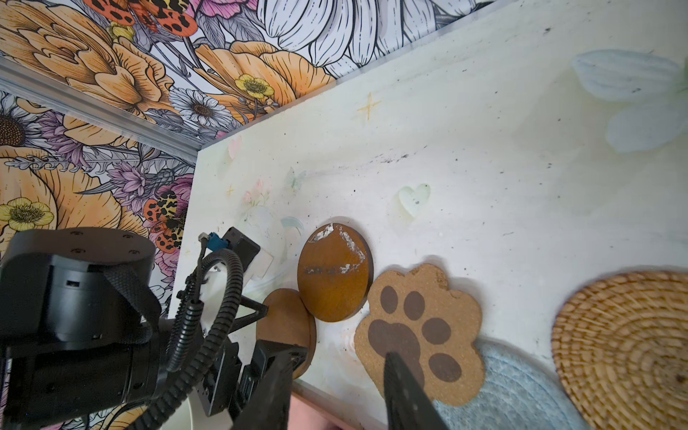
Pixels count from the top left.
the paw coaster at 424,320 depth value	0.215 m
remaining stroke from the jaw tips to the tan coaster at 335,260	0.174 m
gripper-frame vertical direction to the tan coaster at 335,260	Down
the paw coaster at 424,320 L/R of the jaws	Right
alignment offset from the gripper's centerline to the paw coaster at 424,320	Right 0.076 m / down 0.079 m
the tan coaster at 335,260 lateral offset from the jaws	Left 0.005 m
